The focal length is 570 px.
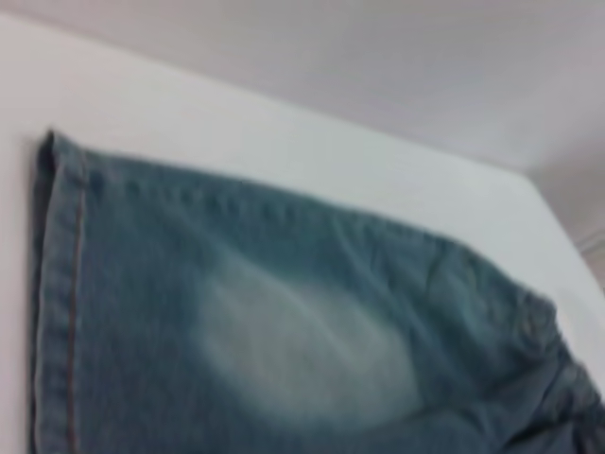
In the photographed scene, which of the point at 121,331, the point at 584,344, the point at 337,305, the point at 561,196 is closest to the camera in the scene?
the point at 121,331

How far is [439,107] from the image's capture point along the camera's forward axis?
59.9 cm

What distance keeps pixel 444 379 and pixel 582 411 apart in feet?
0.494

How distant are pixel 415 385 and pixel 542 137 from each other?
49.3 centimetres

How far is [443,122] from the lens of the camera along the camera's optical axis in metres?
0.626

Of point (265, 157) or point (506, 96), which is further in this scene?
point (506, 96)

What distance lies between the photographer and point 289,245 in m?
0.373

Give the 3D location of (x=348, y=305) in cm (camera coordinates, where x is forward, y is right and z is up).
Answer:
(37.8, 3.4, -5.0)

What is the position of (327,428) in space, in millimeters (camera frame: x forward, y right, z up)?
(306, 17, -106)

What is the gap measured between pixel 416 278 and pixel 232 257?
177 millimetres

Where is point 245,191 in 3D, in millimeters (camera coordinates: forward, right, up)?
(367, -32, 24)

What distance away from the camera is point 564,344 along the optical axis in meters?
0.510

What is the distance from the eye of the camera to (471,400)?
40.0 cm

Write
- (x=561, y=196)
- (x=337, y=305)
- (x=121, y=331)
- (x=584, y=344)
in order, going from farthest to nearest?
(x=561, y=196), (x=584, y=344), (x=337, y=305), (x=121, y=331)

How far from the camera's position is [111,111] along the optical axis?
343 millimetres

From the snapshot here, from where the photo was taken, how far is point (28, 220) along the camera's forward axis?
0.869ft

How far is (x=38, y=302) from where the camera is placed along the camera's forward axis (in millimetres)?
244

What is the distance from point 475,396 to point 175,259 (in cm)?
23.9

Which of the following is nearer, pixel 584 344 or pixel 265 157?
pixel 265 157

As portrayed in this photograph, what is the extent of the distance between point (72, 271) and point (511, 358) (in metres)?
0.350

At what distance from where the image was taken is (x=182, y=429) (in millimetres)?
253

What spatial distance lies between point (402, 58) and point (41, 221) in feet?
1.158

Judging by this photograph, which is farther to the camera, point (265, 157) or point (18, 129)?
point (265, 157)
